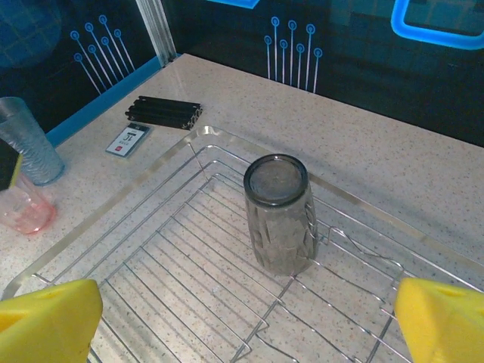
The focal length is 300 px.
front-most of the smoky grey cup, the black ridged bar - the smoky grey cup
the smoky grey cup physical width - 6.7 cm
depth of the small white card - 56.7 cm
